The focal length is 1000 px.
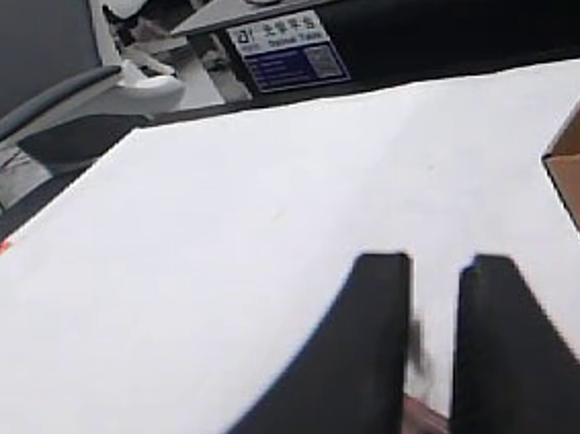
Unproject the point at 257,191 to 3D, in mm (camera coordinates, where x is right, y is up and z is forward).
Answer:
(-22, 17, 685)

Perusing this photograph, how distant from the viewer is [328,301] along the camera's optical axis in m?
0.518

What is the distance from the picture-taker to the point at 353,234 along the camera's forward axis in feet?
1.843

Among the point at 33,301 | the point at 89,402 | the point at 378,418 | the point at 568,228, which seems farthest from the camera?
the point at 33,301

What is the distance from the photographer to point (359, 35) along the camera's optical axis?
0.775 m

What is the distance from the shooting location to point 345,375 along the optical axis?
0.098 metres

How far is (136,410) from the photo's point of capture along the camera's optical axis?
53.8 cm

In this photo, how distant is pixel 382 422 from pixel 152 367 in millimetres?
479

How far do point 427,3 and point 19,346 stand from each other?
35.3cm

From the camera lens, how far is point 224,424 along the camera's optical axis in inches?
18.96

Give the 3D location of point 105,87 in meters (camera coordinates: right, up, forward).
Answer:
(-0.235, 0.168, 1.326)

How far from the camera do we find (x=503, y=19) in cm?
68.6

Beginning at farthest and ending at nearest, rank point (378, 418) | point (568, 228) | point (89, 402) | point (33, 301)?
point (33, 301), point (89, 402), point (568, 228), point (378, 418)

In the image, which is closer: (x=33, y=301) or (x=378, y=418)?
(x=378, y=418)

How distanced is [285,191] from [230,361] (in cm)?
16.0

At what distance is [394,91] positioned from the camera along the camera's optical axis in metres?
0.702

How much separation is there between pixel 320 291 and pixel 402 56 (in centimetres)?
29.0

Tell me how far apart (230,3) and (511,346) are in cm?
81.4

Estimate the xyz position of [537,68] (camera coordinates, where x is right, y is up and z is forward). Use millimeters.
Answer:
(153, 91, 608)

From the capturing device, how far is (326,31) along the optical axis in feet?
2.598

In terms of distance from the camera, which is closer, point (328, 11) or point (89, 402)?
point (89, 402)

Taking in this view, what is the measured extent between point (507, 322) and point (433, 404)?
311mm

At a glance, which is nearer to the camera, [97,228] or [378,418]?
[378,418]
